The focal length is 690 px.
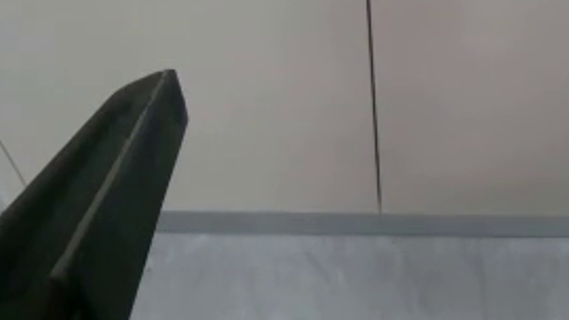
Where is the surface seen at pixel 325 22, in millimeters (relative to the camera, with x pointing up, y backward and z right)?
(119, -580, 38)

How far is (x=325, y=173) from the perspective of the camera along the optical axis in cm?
72.1

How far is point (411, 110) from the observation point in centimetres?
64.1

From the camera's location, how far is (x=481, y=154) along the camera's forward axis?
2.203 ft

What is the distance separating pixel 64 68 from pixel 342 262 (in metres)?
0.39

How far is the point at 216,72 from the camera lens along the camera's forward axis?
2.096 feet

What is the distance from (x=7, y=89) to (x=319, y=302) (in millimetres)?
402

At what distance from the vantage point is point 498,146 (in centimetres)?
66.1

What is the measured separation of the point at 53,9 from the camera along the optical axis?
611 millimetres

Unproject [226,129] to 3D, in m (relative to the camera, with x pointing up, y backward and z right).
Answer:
(0.031, -0.692, -0.053)

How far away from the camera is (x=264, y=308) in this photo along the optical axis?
814mm

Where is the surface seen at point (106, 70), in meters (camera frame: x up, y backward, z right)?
(0.084, -0.654, -0.160)

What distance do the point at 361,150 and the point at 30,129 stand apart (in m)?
0.33

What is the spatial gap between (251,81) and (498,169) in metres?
0.27

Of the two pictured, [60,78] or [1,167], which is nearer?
[60,78]

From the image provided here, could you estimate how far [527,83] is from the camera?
0.59 metres

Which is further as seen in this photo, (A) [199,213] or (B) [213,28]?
(A) [199,213]

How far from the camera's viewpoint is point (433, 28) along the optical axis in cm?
56.8

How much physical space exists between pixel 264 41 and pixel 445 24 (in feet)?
0.52

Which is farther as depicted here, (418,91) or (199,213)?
(199,213)

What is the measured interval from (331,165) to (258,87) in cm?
12.4
